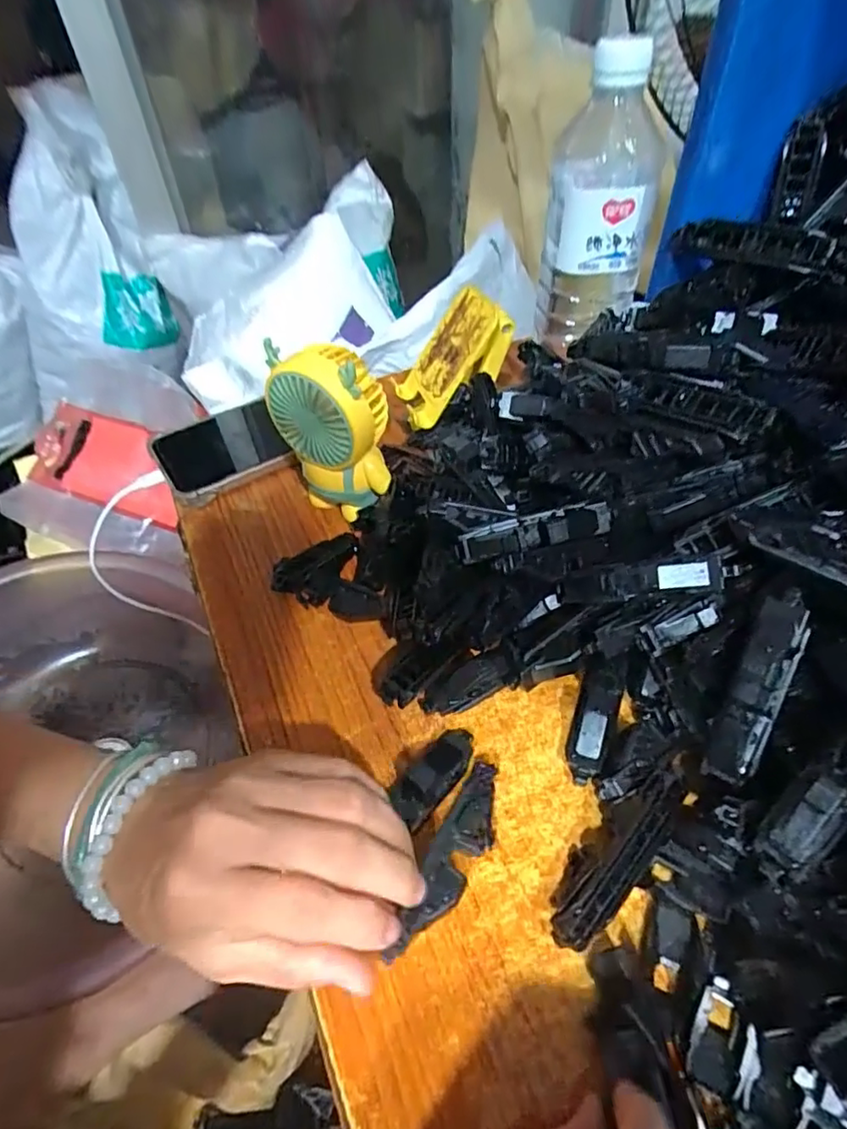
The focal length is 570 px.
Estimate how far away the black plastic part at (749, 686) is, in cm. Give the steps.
Edge pixels: (799, 589), (722, 780)
Physical span ≈ 7.9 cm
Span in pixels = √((799 - 722)² + (780 - 589)²) = 206 px
Depth = focal length × physical span / span in pixels = 570 × 7.9 / 206 = 21.9 cm
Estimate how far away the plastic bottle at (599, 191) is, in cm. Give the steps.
Edge pixels: (616, 35), (563, 351)
Physical span ≈ 20.9 cm
Span in pixels = √((616 - 563)² + (351 - 35)²) = 320 px
Depth = focal length × physical span / span in pixels = 570 × 20.9 / 320 = 37.2 cm
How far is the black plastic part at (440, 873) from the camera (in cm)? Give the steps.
Edge pixels: (495, 768), (387, 961)
Physical span ≈ 8.9 cm
Span in pixels = √((495 - 387)² + (961 - 768)²) = 221 px
Depth = focal length × physical span / span in pixels = 570 × 8.9 / 221 = 23.0 cm
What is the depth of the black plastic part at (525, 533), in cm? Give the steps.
Edge pixels: (458, 550), (612, 516)
Physical span ≈ 7.9 cm
Span in pixels = √((612 - 458)² + (550 - 516)²) = 158 px
Depth = focal length × physical span / span in pixels = 570 × 7.9 / 158 = 28.5 cm
